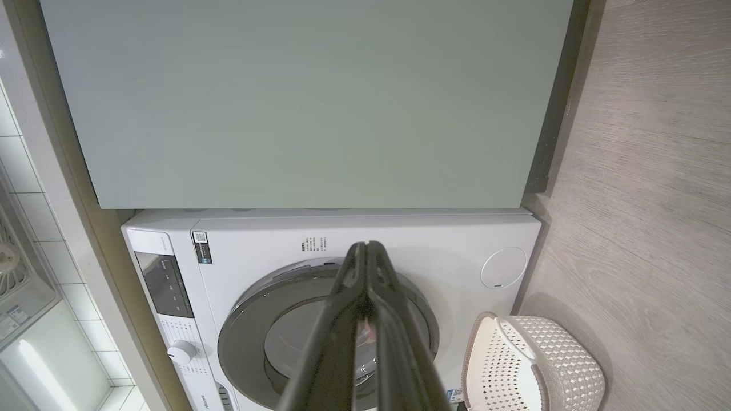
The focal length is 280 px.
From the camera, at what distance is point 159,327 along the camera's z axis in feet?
2.042

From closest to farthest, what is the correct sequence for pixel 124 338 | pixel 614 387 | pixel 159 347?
pixel 614 387, pixel 124 338, pixel 159 347

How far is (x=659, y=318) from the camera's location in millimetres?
415

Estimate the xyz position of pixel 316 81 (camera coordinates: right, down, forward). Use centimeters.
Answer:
(-8.4, -24.5, 45.7)

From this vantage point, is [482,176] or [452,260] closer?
[482,176]

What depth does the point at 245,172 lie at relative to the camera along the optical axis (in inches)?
19.60

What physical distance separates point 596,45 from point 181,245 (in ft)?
2.921

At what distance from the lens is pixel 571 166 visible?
584 millimetres

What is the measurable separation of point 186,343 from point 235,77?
23.03 inches

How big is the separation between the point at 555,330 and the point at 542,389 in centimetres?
16.9

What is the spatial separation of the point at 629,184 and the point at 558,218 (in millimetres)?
165

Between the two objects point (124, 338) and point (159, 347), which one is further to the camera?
point (159, 347)

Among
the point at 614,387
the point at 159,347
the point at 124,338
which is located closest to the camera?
the point at 614,387

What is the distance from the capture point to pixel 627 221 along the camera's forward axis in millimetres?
469

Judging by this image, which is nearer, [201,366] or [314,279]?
[314,279]

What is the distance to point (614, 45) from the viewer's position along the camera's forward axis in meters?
0.480

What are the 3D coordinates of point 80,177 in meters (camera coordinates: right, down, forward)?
(-0.502, -0.092, 0.464)

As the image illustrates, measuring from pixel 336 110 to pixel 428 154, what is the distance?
0.188m

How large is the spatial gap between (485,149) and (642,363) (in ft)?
1.492

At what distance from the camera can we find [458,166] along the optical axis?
55.2 centimetres

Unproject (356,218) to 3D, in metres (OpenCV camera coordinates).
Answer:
(-0.021, -0.022, 0.570)

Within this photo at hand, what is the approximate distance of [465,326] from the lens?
0.726 m

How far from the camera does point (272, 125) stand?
473mm
